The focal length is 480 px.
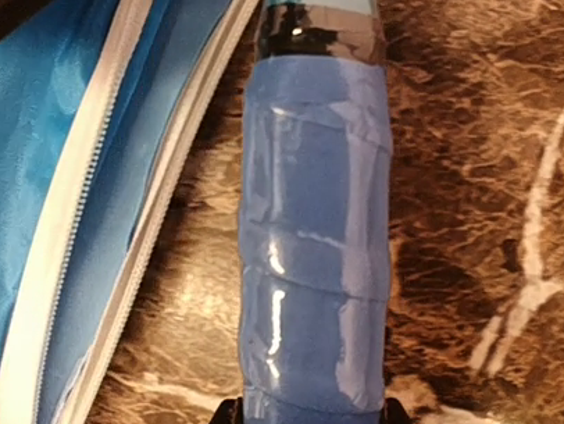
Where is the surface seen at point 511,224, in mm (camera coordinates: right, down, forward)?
(56, 4, 108)

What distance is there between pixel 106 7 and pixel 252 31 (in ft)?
0.141

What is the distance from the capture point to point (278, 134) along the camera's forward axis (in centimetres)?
7.1

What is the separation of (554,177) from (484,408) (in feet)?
0.205

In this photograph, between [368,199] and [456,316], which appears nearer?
[368,199]

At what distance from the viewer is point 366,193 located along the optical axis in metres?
0.072

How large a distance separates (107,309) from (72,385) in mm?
31

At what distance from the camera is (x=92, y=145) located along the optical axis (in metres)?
0.121

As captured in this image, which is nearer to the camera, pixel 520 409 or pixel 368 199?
pixel 368 199

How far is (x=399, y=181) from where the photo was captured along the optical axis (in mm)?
114

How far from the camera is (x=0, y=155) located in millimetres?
132

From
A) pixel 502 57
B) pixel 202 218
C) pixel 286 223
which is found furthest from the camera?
pixel 202 218

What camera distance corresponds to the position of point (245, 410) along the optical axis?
78 millimetres

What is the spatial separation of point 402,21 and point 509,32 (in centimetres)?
2.8

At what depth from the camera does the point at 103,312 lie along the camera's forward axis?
0.130 metres

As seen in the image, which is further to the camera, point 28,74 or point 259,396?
point 28,74

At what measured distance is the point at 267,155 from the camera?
0.236 ft

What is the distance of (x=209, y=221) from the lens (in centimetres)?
12.6

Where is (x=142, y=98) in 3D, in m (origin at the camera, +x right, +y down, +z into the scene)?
(-0.038, -0.030, 0.123)

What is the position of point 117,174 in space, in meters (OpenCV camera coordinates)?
(-0.045, -0.010, 0.125)

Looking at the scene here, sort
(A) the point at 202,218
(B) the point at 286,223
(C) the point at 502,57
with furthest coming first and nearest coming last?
(A) the point at 202,218 > (C) the point at 502,57 > (B) the point at 286,223

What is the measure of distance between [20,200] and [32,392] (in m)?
0.062
